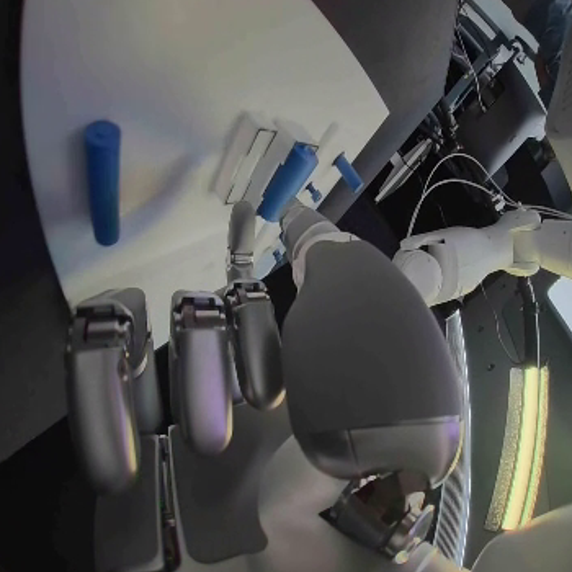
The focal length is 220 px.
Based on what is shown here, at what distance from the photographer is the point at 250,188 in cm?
16.0

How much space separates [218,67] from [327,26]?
0.078 metres

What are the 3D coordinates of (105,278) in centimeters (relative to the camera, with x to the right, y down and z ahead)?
(-12.5, -0.2, 12.2)

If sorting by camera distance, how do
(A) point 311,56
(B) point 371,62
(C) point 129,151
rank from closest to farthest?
(C) point 129,151
(A) point 311,56
(B) point 371,62

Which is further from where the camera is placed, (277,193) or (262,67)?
(277,193)

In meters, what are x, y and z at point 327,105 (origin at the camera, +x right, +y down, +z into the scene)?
(0.037, -0.126, 0.164)

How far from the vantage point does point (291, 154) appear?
0.476 ft

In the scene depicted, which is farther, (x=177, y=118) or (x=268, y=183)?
(x=268, y=183)

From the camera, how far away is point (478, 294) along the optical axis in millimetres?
2332

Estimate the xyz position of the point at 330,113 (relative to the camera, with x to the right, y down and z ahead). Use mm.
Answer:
(43, -128, 177)

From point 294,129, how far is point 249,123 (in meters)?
0.045

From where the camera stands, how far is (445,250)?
1.097ft

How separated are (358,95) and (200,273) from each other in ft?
0.765

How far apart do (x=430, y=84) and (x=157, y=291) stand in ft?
1.811

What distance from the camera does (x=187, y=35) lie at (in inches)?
2.31

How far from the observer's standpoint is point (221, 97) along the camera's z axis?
0.309 ft

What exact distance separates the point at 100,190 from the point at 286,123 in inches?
4.96

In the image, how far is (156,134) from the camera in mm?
83

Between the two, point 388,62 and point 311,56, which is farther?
point 388,62

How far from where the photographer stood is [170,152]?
0.320 feet

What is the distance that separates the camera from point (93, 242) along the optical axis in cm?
9.5

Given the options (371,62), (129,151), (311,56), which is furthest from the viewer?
(371,62)

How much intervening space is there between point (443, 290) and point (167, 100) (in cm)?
42.4
